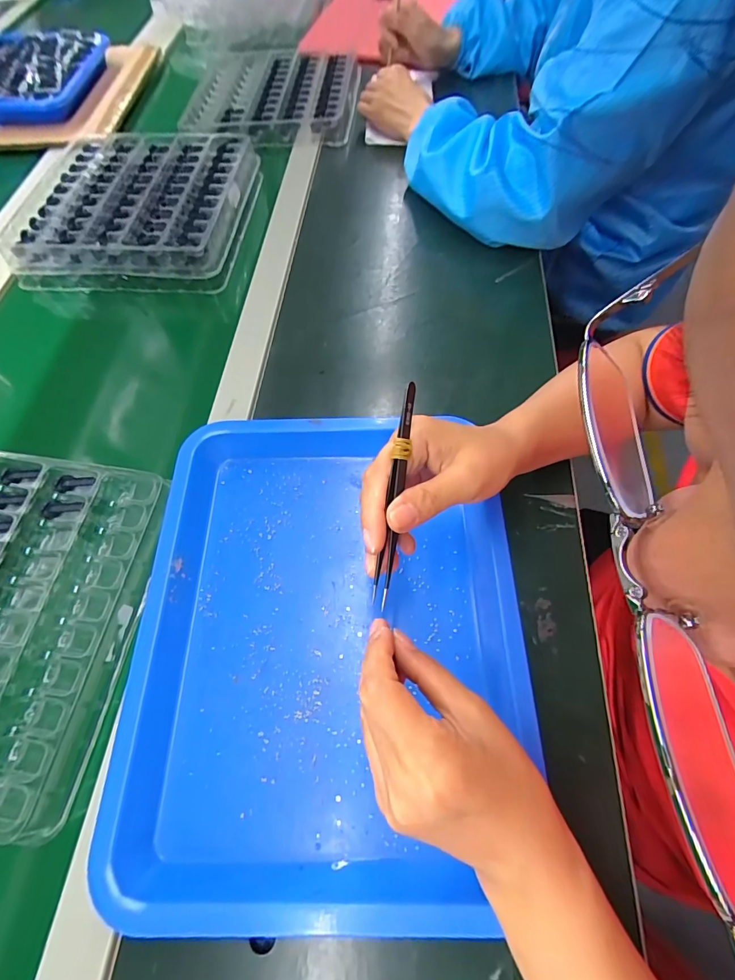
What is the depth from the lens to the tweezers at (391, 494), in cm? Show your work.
Edge pixels: (413, 382), (381, 612)
True size parallel to the image plane ≈ 13.2 cm
Size in pixels = √((413 − 381)² + (612 − 382)²) = 232 px
Focal length ≈ 430 px
Depth = focal length × true size ÷ size in pixels = 430 × 13.2 ÷ 232 = 24.5 cm
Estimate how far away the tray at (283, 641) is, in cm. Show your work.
Edge pixels: (316, 418), (316, 934)
True size parallel to the image plane ≈ 37.8 cm
Size in pixels = 934 − 418 = 516 px
Depth = focal length × true size ÷ size in pixels = 430 × 37.8 ÷ 516 = 31.5 cm
